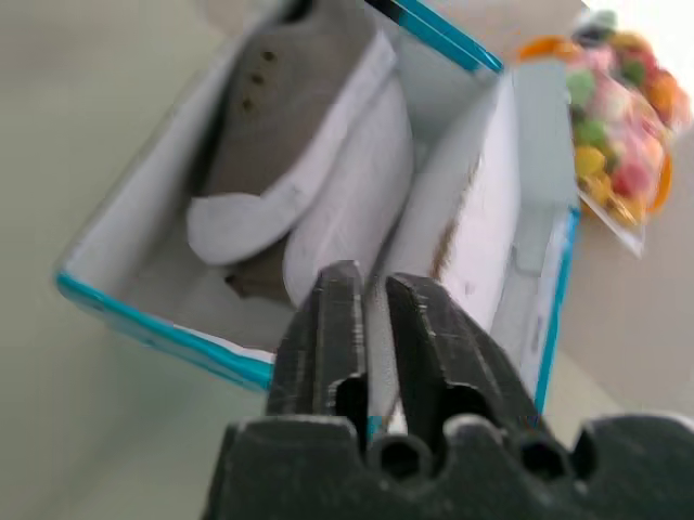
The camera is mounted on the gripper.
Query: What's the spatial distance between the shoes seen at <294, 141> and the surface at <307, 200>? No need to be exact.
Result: 3 cm
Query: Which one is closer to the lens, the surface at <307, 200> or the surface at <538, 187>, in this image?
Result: the surface at <307, 200>
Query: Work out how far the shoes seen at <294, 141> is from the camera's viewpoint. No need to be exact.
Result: 20 cm
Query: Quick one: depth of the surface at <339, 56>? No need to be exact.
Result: 22 cm
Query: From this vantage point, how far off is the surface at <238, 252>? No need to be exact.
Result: 19 cm
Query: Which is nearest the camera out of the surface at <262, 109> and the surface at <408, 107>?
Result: the surface at <262, 109>
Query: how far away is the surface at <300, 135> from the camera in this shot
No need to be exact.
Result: 20 cm
